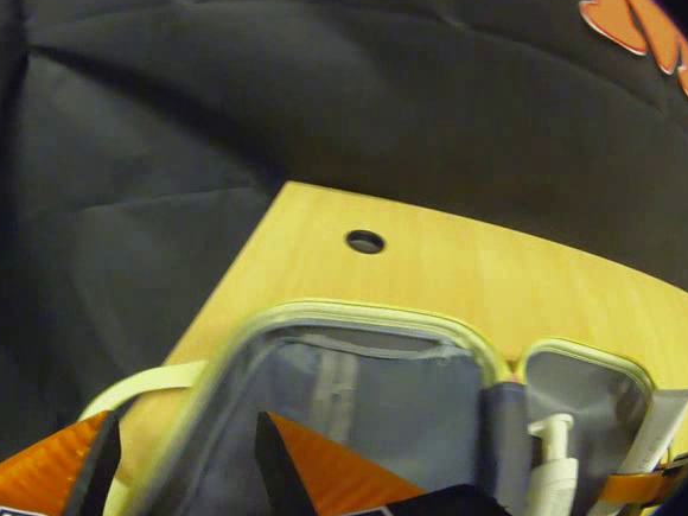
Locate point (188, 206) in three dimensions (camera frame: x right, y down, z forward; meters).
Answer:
(-0.275, -0.107, 0.633)

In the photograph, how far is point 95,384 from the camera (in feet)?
2.09

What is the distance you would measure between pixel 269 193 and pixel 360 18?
37.7 cm

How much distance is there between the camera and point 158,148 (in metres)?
0.56

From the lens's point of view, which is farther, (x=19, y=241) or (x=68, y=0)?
(x=19, y=241)

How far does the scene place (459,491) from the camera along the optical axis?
0.09 m

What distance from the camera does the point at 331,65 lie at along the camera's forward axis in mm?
457

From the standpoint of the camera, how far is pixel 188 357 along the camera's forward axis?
0.33 metres

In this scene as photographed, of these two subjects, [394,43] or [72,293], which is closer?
[394,43]

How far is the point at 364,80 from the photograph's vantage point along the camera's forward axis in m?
0.47

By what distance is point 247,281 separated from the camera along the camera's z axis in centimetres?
43.2

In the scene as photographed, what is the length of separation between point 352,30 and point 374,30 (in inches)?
1.10

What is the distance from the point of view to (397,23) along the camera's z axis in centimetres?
39.7

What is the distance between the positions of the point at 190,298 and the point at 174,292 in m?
0.03

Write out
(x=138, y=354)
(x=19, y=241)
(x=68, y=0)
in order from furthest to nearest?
1. (x=138, y=354)
2. (x=19, y=241)
3. (x=68, y=0)

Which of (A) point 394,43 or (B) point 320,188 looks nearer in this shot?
(A) point 394,43

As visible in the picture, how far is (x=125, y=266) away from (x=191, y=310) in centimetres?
16.8

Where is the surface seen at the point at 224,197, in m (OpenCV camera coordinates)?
(-0.206, -0.123, 0.639)

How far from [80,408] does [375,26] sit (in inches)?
38.14

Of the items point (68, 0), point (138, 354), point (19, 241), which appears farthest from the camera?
point (138, 354)

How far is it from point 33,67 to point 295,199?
528 mm

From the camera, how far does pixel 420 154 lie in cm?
55.0

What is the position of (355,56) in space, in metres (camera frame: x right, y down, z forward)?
(0.042, -0.295, 0.444)
